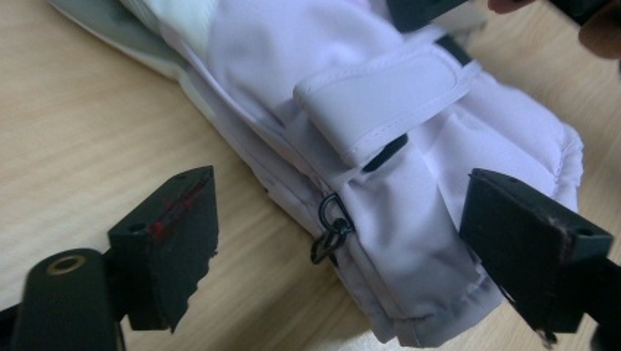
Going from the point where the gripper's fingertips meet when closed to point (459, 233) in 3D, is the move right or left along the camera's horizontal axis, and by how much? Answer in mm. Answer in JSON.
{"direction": "right", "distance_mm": 36}

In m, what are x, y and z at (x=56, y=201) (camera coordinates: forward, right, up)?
(0.120, -0.097, -0.010)

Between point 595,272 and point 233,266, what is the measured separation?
0.359 ft

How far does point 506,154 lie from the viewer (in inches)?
4.57

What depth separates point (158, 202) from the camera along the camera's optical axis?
2.93 inches

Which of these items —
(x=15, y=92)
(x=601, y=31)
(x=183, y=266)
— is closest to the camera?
(x=183, y=266)

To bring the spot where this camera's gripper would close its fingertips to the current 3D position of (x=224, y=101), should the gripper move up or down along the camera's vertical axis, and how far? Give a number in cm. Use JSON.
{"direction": "up", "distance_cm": 3.7}

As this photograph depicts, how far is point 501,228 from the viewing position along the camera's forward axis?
7.9cm

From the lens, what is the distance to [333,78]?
92mm

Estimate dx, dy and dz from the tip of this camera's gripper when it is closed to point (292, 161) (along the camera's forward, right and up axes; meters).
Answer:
(0.003, -0.016, 0.013)

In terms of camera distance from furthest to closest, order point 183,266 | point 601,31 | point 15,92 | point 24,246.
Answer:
point 601,31 > point 15,92 > point 24,246 > point 183,266

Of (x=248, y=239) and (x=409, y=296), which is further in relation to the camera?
(x=248, y=239)

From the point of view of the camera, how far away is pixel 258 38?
13.4 centimetres

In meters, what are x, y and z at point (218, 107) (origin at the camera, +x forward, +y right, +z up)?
(0.144, -0.042, 0.031)

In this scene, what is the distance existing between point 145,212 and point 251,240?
2.65 inches

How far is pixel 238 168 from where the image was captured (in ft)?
0.482

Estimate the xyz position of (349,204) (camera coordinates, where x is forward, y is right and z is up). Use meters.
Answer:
(0.098, 0.012, -0.009)

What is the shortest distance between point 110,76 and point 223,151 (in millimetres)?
66

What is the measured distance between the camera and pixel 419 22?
122mm

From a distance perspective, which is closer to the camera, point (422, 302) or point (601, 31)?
point (422, 302)

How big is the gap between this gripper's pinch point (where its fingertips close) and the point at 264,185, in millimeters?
41

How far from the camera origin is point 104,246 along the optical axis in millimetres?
117

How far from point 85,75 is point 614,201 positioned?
1.046 feet

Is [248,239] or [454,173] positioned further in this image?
[248,239]

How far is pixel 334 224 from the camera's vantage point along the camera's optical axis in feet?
0.332
